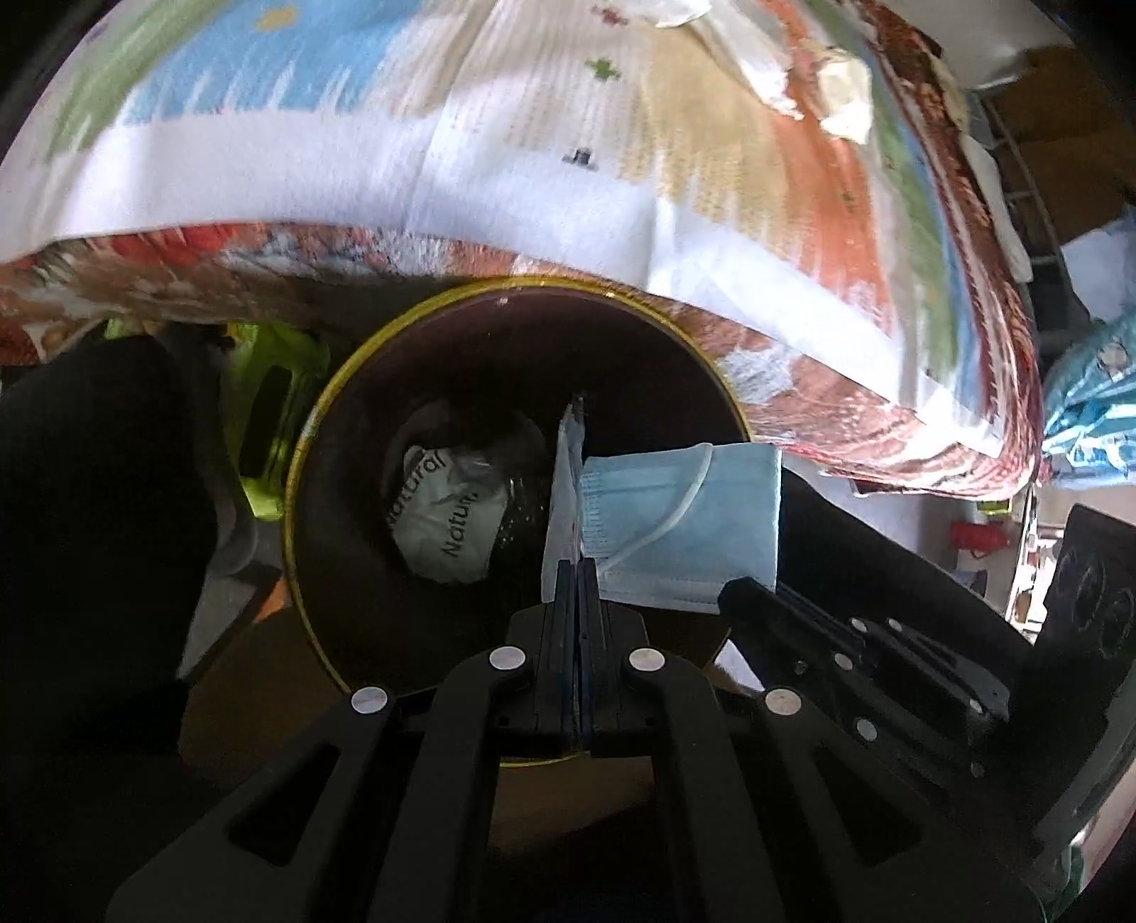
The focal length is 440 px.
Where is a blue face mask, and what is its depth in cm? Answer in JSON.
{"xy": [681, 525], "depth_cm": 15.5}
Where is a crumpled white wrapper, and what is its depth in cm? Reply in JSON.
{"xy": [446, 517], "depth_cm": 36.3}
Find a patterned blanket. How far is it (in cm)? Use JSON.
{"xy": [539, 143], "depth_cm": 12.7}
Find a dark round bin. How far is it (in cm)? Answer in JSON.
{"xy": [312, 497], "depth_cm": 16.1}
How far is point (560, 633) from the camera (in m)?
0.090
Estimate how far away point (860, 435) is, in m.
0.307
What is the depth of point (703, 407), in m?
0.236
